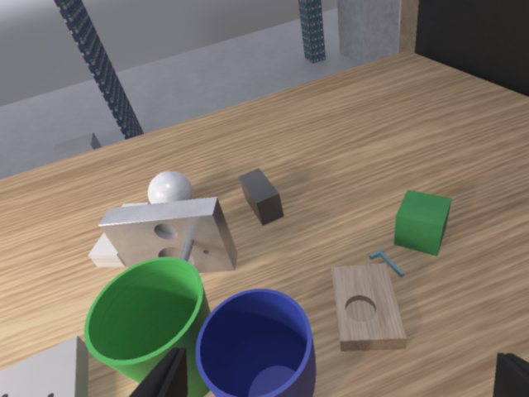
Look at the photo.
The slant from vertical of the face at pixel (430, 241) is 0 degrees.
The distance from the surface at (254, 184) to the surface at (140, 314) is 196 mm.
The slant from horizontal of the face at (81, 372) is 90 degrees.
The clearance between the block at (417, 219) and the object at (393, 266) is 16 mm.
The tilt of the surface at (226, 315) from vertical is 1 degree.
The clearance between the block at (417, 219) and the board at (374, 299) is 38 mm.
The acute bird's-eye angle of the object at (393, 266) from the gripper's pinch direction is 65 degrees.
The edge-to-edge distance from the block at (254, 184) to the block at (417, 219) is 127 mm.
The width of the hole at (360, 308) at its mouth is 25 mm.
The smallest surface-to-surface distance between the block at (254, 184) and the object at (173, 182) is 63 mm.
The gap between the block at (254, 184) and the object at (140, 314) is 137 mm.
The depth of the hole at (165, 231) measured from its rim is 7 mm.
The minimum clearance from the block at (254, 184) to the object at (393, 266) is 113 mm.
